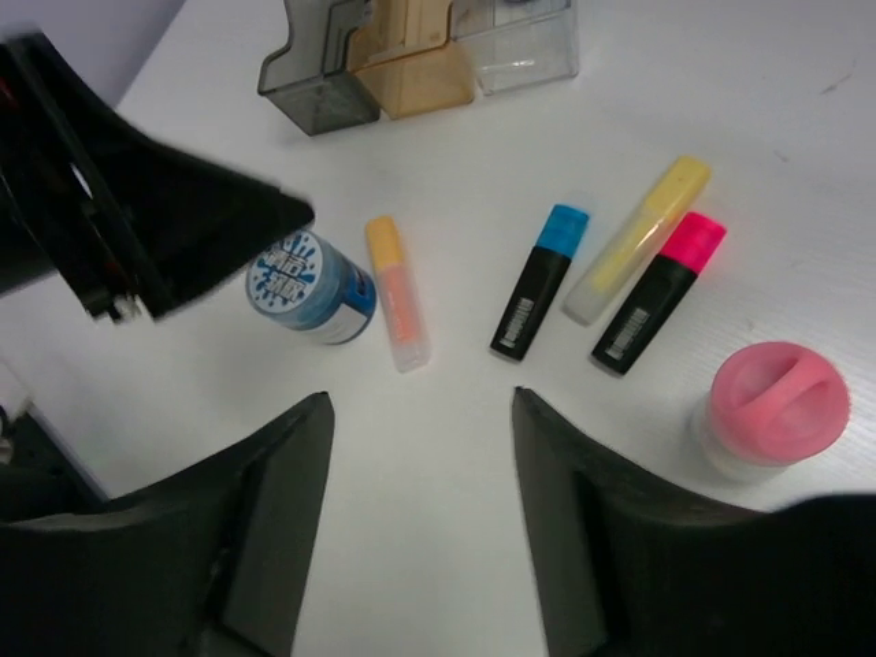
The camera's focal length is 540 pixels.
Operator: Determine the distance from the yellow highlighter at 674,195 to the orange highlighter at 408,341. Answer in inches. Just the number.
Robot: 7.5
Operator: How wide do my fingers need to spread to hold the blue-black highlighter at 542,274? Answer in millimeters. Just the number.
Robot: 24
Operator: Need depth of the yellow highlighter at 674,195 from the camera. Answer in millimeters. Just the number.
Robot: 323
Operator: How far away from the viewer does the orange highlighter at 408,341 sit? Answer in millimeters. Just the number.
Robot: 370
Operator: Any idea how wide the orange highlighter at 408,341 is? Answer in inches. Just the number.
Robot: 1.0
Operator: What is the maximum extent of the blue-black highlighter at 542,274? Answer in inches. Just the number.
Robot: 4.1
